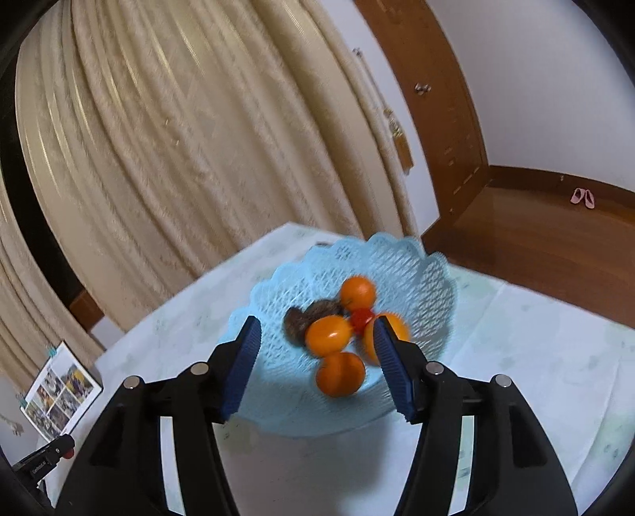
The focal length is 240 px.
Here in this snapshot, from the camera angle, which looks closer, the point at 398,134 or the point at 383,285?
the point at 383,285

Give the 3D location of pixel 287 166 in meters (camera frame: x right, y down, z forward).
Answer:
(-0.087, -0.304, 0.743)

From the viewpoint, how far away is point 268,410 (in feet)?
0.521

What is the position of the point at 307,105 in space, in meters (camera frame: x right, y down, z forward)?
(-0.026, -0.548, 0.739)

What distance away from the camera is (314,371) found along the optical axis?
0.687ft

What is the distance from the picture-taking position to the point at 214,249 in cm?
76.3

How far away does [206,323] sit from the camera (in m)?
0.369

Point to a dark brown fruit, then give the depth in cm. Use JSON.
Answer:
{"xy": [302, 320], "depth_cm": 23.0}

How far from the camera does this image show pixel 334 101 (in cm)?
71.2

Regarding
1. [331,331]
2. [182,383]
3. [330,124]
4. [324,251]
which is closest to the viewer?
[182,383]

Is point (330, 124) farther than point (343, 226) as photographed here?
No

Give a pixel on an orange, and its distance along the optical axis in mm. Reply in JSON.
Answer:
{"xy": [340, 375], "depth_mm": 161}

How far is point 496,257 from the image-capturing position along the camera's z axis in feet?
3.702

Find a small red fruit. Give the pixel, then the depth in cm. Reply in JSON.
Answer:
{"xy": [360, 318], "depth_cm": 20.9}

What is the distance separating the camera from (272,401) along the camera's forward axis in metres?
0.173

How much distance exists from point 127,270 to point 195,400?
746mm

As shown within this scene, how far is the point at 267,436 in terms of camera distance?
169 mm

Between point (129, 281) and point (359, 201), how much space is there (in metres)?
0.853

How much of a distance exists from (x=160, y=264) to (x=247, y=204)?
1.154 ft

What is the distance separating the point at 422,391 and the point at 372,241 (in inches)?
7.95

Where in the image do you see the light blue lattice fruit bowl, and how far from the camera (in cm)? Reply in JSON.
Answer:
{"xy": [429, 278], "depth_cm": 19.3}
